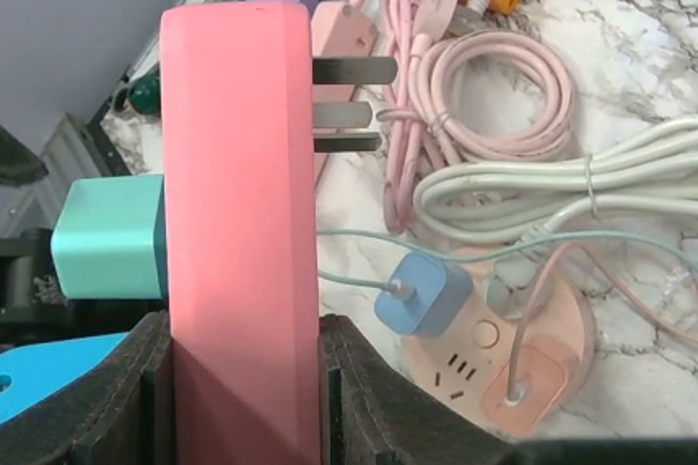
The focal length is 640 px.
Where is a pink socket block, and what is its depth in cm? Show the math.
Position in the image: (233, 59)
Edges: (172, 318), (318, 314)
Size in pixels = sqrt((318 - 172)^2 + (318 - 314)^2) = 146 px
Physical size ≈ 2.9 cm
Distance = focal length * physical size / size in pixels = 640 * 2.9 / 146 = 12.7 cm
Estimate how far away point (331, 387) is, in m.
0.108
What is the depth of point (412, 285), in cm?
33.0
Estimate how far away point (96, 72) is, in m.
0.727
